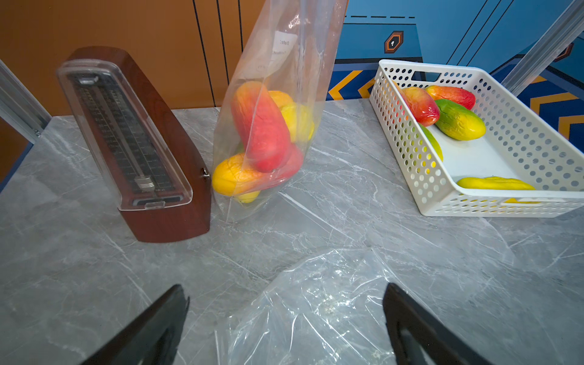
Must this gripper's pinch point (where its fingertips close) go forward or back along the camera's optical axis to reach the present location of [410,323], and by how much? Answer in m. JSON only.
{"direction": "back", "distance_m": 0.019}

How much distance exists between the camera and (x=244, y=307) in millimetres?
238

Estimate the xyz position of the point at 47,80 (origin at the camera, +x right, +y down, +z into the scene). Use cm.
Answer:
(-42.5, -16.4, 36.3)

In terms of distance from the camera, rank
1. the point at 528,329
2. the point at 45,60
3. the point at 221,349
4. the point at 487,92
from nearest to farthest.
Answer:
the point at 221,349
the point at 528,329
the point at 45,60
the point at 487,92

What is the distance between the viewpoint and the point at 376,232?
307 millimetres

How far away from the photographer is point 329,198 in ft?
1.10

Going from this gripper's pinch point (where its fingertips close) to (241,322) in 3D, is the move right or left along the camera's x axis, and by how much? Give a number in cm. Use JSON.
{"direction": "left", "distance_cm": 5.0}

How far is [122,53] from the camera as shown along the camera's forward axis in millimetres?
161

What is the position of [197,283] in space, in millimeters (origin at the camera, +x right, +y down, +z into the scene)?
(-107, 119, 249)

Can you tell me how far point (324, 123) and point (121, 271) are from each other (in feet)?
1.36

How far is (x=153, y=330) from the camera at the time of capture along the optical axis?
0.07m

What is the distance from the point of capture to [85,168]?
33.2cm

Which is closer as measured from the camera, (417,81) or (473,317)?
(473,317)

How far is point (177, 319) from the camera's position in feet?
0.29

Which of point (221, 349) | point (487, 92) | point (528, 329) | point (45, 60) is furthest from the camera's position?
point (487, 92)

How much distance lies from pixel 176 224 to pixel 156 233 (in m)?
0.03

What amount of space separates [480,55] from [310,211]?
2.080 ft

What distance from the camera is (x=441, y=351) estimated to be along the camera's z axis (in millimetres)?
61

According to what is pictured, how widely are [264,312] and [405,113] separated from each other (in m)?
0.37

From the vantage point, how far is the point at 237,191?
23.8 centimetres

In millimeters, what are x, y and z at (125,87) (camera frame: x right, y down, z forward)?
(-123, -65, 156)

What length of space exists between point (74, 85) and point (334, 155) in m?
0.35

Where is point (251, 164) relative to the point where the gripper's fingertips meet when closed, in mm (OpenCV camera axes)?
(-38, -65, 128)

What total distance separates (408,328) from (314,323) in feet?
0.61

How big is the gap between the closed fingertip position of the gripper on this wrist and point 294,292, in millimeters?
175

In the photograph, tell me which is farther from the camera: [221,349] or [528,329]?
[528,329]

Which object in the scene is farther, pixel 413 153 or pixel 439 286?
pixel 413 153
